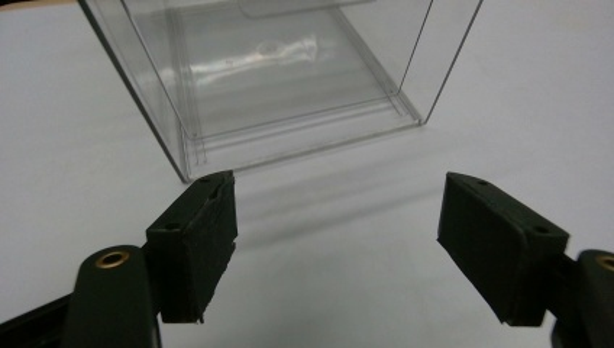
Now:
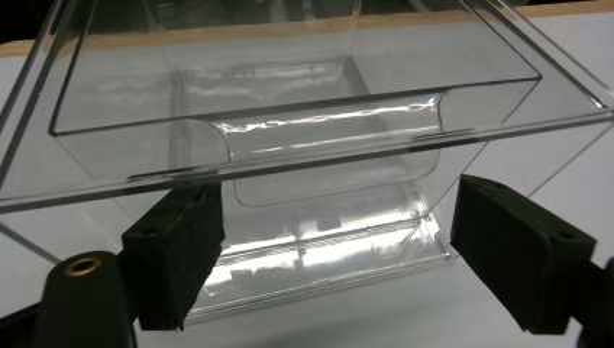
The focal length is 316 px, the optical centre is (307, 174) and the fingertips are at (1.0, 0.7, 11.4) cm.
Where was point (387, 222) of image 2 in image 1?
[363, 100]
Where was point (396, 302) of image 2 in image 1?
[377, 156]
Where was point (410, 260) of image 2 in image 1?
[388, 127]
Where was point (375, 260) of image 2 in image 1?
[358, 128]
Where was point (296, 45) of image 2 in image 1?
out of view
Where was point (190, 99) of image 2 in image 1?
[184, 24]
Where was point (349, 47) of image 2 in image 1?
out of view
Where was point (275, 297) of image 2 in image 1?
[277, 159]
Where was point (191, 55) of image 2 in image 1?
out of view
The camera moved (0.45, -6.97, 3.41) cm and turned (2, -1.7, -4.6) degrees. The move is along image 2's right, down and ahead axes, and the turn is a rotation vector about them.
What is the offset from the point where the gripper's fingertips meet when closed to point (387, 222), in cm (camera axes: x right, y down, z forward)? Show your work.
Match in image 1: (363, 100)
Lens distortion: small
With the camera's turn undone = (363, 100) rotated by (-2, 1.7, 4.6) degrees = (378, 116)
Parallax in y = 116 - 222 = -106 px
Pixels from centre = 116 - 174 = -58 px
Depth = (focal length · move down - pixels from centre · move ahead) / parallax = (316 · (-6.97) - (-58) · 3.41) / (-106) = (-2202.52 - (-197.78)) / (-106) = -2004.74 / (-106) = 18.9 cm
Right of the camera = (x - centre x) · depth / focal length = (387 - 307) · 18.9 / 316 = 4.8 cm
Down from the camera = (y - centre y) · depth / focal length = (222 - 174) · 18.9 / 316 = 2.9 cm
From the fingertips = (right, down, depth) - fingertips = (4.8, 2.9, 18.9) - (1.0, 0.7, 11.4) = (3.8, 2.2, 7.5) cm
Is that point where the fingertips would close? no
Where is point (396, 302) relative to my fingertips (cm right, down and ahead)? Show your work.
Match in image 1: (377, 156)
Lens distortion: small
With the camera's turn undone = (377, 156) rotated by (-2, 1.7, 4.6) degrees = (388, 173)
Parallax in y = 173 - 302 = -129 px
Pixels from centre = 173 - 174 = -1 px
Depth = (focal length · move down - pixels from centre · move ahead) / parallax = (316 · (-6.97) - (-1) · 3.41) / (-129) = (-2202.52 - (-3.41)) / (-129) = -2199.11 / (-129) = 17.0 cm
Right of the camera = (x - centre x) · depth / focal length = (396 - 307) · 17.0 / 316 = 4.8 cm
Down from the camera = (y - centre y) · depth / focal length = (302 - 174) · 17.0 / 316 = 6.9 cm
From the fingertips = (right, down, depth) - fingertips = (4.8, 6.9, 17.0) - (1.0, 0.7, 11.4) = (3.8, 6.2, 5.6) cm
Is that point where the fingertips would close? no
